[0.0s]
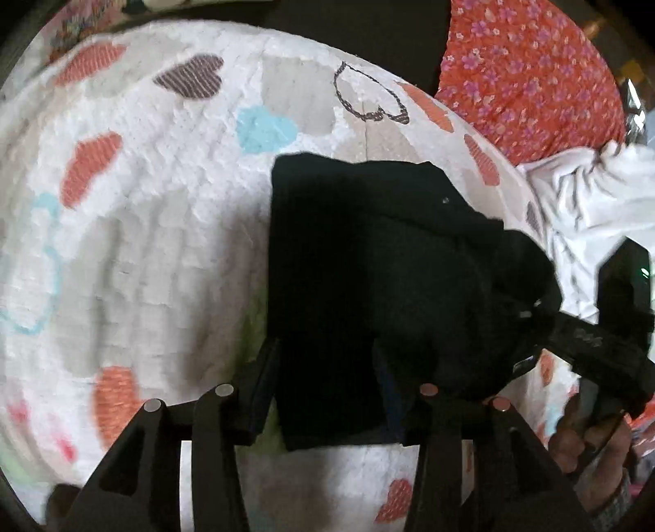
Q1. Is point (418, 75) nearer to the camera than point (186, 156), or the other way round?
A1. Point (186, 156)

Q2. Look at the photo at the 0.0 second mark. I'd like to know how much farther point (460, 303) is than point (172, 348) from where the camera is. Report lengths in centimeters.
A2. 6.2 cm

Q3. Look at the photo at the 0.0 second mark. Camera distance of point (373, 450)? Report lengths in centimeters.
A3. 12.8 cm

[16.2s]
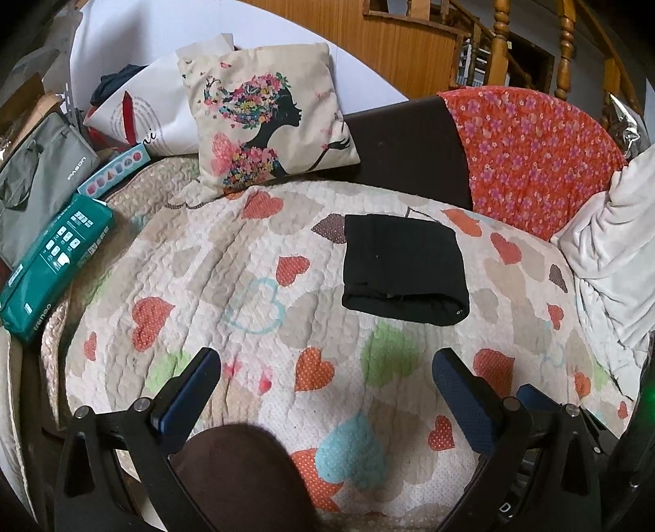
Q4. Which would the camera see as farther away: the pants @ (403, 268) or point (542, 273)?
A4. Point (542, 273)

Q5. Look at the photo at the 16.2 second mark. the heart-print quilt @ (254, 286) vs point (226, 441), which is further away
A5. The heart-print quilt @ (254, 286)

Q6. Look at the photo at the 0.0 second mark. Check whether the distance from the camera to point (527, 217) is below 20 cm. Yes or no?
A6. No

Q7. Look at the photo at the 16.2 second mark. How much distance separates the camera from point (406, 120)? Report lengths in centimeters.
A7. 49.0 cm

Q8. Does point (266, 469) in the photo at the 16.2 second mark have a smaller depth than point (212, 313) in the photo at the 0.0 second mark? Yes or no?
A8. No

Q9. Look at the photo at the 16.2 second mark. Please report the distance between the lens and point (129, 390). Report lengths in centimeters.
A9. 24.2 cm

